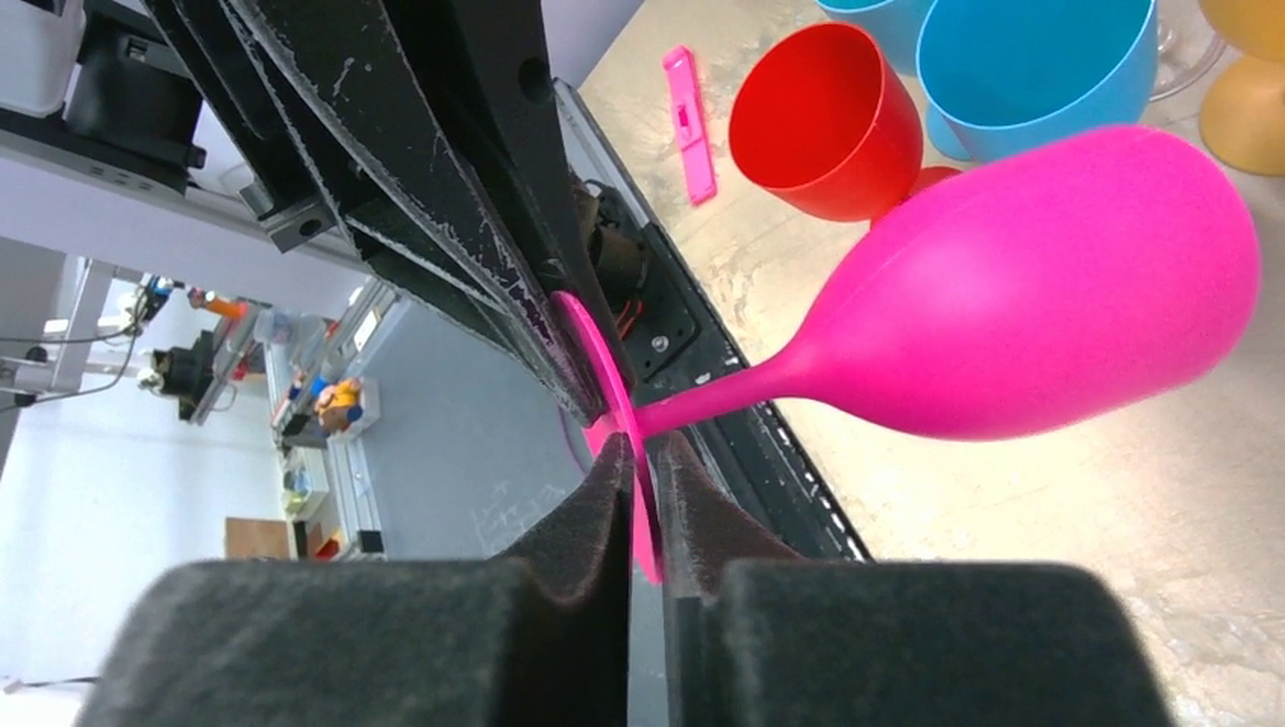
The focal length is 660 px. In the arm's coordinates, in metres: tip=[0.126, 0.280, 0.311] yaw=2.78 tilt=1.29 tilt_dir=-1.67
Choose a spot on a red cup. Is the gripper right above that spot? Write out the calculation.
Red cup: pixel (828, 137)
Going straight down, the gripper lands at: (1007, 519)
Offset right in the picture: about -0.037 m
Offset up in the picture: about 0.207 m
Picture right, in the arm's axes = (cos(yaw), sin(yaw)) = (cos(2.78), sin(2.78)) = (-0.935, 0.354)
Picture up, in the arm's axes = (-sin(yaw), cos(yaw)) = (-0.354, -0.935)
Move = offset right * picture right + offset up * picture up = -0.037 * (-0.935, 0.354) + 0.207 * (-0.354, -0.935) = (-0.039, -0.207) m
Target = tip + move = (0.126, 0.280) + (-0.039, -0.207) = (0.087, 0.073) m
Distance to move = sqrt((-0.039)^2 + (-0.207)^2) = 0.211 m
Lined up (within 0.02 m)? 0.211 >= 0.02, so no
